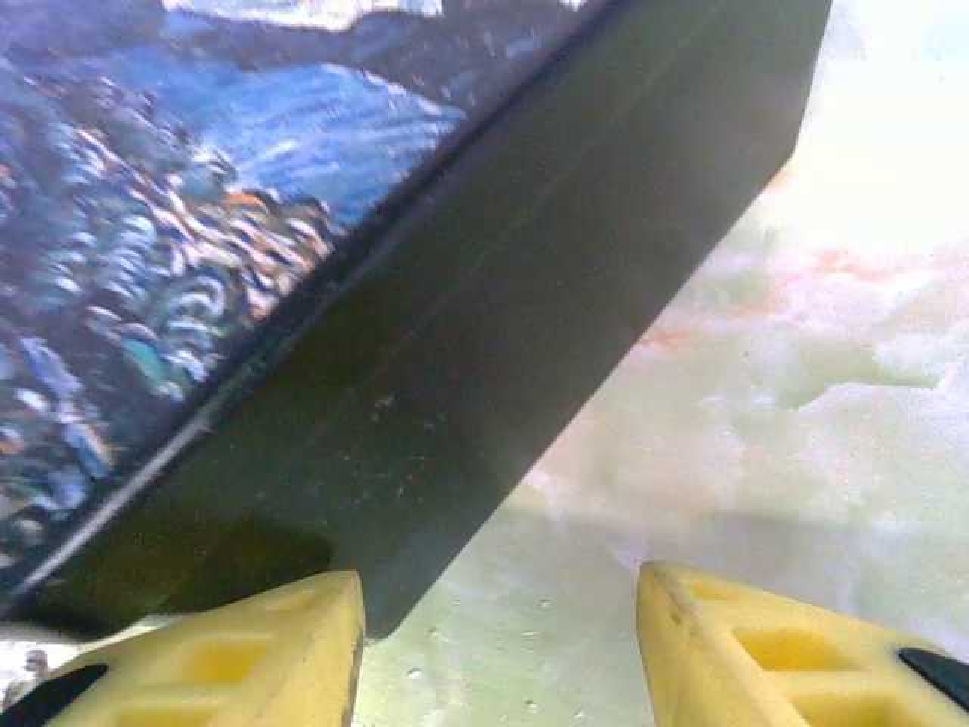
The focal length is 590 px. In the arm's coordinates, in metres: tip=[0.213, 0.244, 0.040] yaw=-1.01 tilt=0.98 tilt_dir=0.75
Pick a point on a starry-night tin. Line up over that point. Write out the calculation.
Starry-night tin: pixel (426, 211)
Spot straight below the gripper: (542, 617)
Error right in the picture ≈ 0.008 m (as if seen from straight overhead; perspective puts the point's pixel left of the landing spot)
Error up in the picture ≈ 0.033 m
Picture right, in the arm's axes = (cos(yaw), sin(yaw)) = (cos(-1.01), sin(-1.01)) = (0.532, -0.847)
Picture up, in the arm's axes = (-sin(yaw), cos(yaw)) = (0.847, 0.532)
Move = error right × picture right + error up × picture up = 0.008 × (0.532, -0.847) + 0.033 × (0.847, 0.532) = (0.032, 0.011) m
New position = tip + move = (0.213, 0.244) + (0.032, 0.011) = (0.245, 0.255) m
Length of the move = √(0.032² + 0.011²) = 0.034 m
Lined up before moving (within 0.02 m)? 0.034 ≥ 0.02, so no
